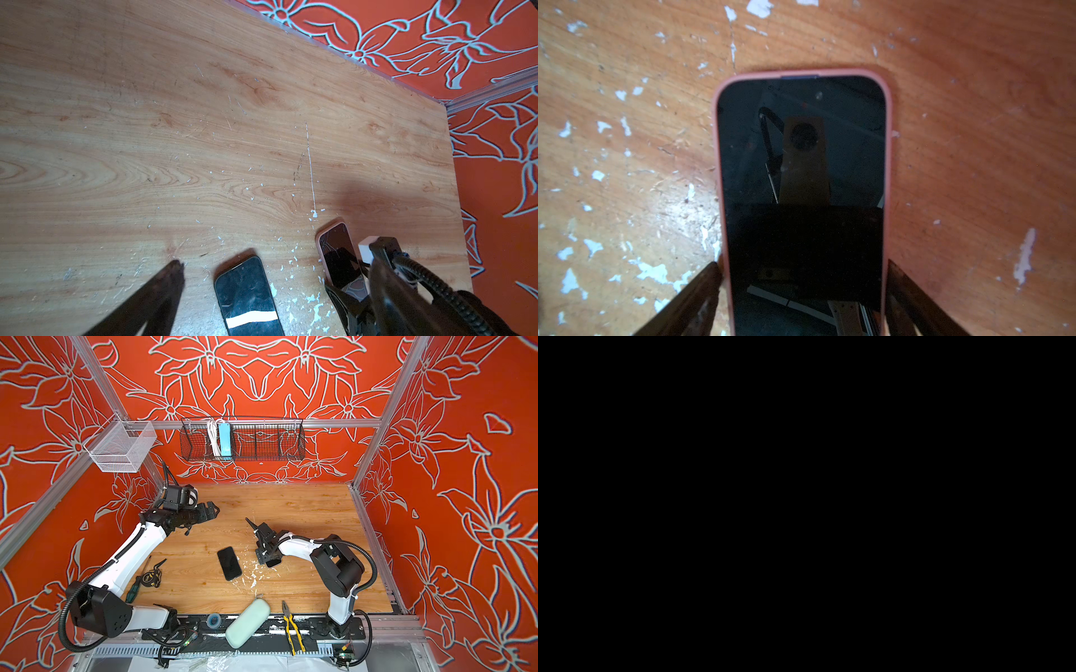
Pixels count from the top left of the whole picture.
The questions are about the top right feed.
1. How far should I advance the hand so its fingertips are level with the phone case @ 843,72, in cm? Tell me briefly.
Close to 3.1 cm.
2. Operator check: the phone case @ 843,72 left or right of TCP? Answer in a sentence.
I'm going with right.
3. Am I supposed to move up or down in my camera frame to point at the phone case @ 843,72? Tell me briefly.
Up, as the camera sees it.
